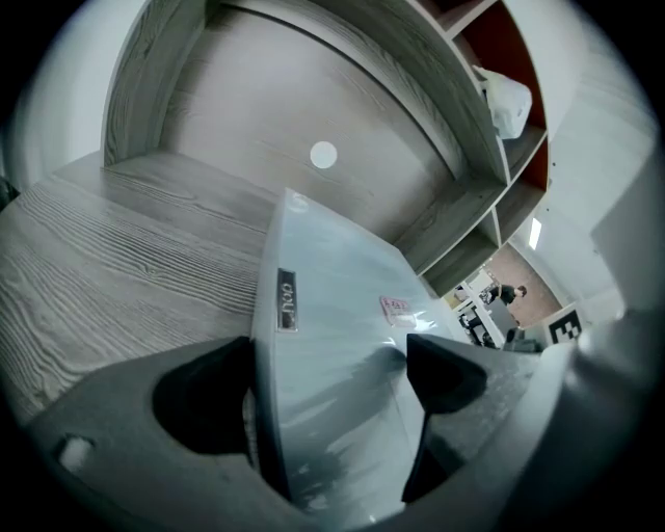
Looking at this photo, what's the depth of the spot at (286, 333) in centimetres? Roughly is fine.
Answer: 7 centimetres
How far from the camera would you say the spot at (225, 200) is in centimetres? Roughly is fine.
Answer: 19 centimetres
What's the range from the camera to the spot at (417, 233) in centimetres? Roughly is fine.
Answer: 38 centimetres
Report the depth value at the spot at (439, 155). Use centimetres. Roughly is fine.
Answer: 27 centimetres
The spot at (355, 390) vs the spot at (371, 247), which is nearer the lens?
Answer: the spot at (355, 390)
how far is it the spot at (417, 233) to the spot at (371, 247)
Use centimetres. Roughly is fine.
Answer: 28 centimetres
